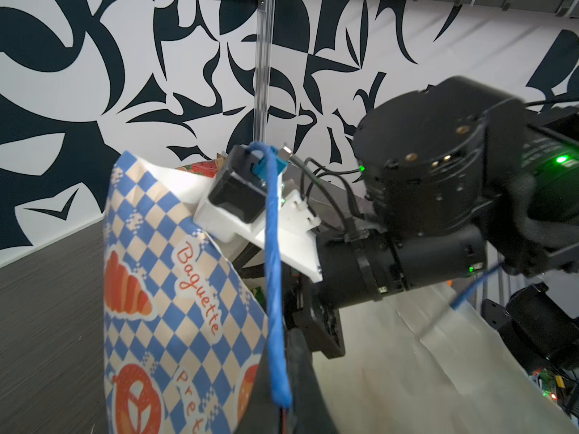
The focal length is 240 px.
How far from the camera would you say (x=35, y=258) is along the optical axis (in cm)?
42.3

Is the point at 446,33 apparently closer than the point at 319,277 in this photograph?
No

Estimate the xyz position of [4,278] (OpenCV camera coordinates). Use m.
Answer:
(-0.469, 0.094, 0.390)

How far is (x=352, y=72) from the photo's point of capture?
0.630 m

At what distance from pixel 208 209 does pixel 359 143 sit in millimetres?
90

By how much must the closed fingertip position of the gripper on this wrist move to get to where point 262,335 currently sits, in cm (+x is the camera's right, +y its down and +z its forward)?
(-1.0, 0.6, 2.3)

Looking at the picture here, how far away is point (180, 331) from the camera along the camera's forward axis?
0.142 meters

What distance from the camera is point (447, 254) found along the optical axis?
0.509 feet

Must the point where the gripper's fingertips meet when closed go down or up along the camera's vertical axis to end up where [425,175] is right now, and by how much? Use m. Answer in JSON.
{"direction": "up", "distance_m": 0.064}

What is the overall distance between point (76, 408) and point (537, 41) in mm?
883

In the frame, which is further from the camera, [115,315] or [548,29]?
[548,29]

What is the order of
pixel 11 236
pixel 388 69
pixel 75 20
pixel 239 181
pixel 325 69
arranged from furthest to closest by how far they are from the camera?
pixel 325 69
pixel 388 69
pixel 11 236
pixel 75 20
pixel 239 181

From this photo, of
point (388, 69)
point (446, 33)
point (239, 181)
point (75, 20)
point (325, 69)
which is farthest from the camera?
point (325, 69)

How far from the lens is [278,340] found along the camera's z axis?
0.078 metres

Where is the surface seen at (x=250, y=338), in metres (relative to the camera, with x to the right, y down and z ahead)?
(-0.019, 0.056, 0.122)

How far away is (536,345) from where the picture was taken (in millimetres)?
353

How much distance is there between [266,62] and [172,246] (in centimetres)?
75.3

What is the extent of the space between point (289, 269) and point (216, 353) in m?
0.068

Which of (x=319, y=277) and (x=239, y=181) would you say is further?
(x=319, y=277)

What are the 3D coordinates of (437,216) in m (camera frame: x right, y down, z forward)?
(0.074, -0.001, 0.125)

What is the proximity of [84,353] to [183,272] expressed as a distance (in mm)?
323

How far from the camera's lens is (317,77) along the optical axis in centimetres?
68.4

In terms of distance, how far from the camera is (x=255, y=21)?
0.674 meters

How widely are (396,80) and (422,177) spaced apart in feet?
1.951

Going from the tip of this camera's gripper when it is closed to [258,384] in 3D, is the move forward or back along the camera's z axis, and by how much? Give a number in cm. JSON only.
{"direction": "back", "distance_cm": 2.7}

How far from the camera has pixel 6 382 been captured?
0.300m

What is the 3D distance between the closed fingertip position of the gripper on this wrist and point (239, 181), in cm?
7.9
